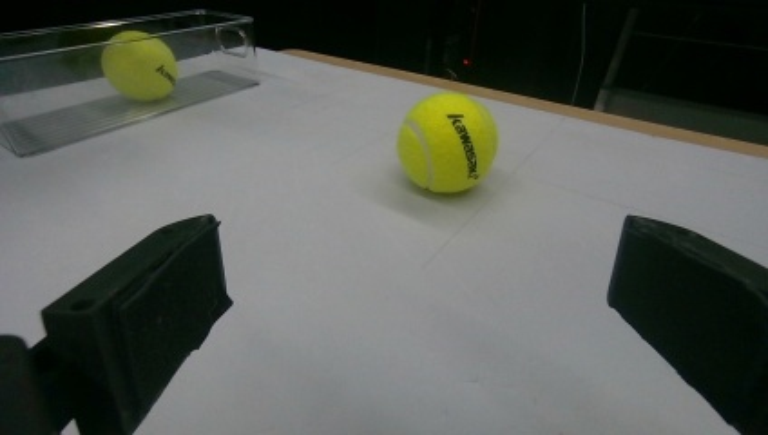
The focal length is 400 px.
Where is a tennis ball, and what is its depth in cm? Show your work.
Location: (450, 136)
Edges: (397, 143), (497, 143)
Size in pixels = 497 - 397 = 100 px
Actual size ~ 6.4 cm
Distance = focal length * actual size / size in pixels = 400 * 6.4 / 100 = 25.6 cm
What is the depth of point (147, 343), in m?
0.06
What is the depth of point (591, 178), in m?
0.30
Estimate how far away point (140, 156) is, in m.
0.32
